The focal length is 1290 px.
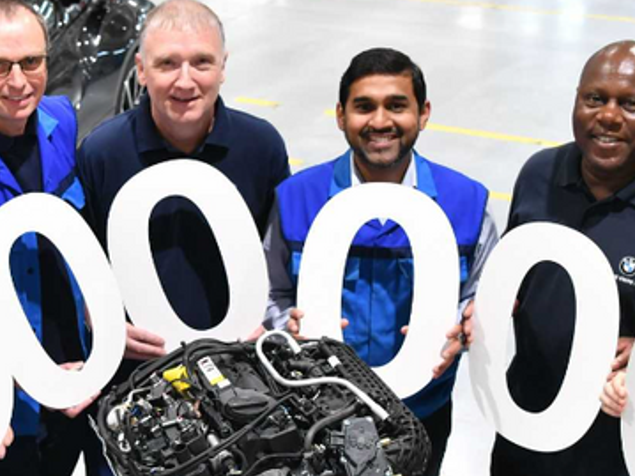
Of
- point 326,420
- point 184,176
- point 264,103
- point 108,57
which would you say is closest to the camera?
point 326,420

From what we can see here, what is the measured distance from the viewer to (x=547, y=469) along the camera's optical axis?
9.91 feet

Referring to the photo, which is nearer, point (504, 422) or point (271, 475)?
point (271, 475)

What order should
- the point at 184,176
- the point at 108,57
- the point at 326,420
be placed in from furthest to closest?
1. the point at 108,57
2. the point at 184,176
3. the point at 326,420

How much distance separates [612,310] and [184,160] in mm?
966

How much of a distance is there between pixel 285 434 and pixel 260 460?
6 cm

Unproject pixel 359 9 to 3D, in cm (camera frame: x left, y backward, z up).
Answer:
(-32, -1067, 183)

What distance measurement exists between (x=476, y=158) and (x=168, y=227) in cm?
443

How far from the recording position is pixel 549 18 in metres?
10.4

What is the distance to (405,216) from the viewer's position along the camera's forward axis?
280cm

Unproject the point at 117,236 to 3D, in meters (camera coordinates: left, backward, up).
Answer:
(0.45, -2.90, 0.01)

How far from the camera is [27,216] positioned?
265 centimetres

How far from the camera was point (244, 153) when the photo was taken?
3144 mm

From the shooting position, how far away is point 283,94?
8.39 metres

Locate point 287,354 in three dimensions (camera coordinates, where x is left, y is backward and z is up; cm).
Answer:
(6, -250, -23)

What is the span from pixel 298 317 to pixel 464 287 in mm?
408

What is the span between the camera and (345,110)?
2920mm

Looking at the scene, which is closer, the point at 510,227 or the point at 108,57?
the point at 510,227

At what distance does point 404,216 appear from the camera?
2.80m

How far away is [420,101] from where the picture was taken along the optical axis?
294 cm

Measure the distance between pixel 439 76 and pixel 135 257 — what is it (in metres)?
6.15

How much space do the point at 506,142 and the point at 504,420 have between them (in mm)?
4836

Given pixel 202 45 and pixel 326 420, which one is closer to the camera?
pixel 326 420
